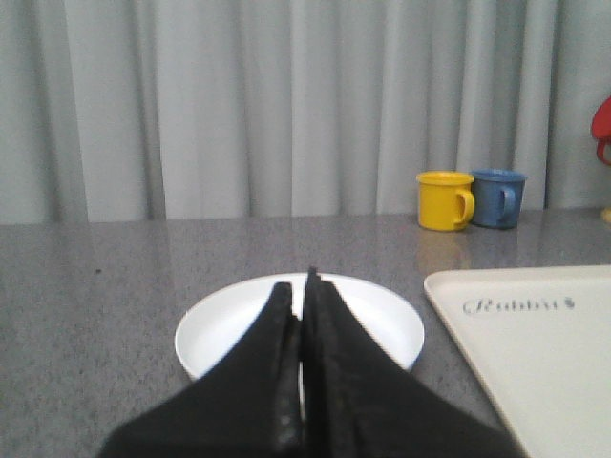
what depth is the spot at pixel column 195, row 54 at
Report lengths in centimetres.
about 67 cm
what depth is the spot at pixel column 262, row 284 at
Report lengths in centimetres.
about 44 cm
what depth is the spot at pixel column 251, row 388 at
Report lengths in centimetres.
about 7 cm
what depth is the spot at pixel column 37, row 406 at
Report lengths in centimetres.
about 30 cm
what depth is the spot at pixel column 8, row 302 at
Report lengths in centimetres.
about 46 cm
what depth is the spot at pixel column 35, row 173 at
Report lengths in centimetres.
about 71 cm
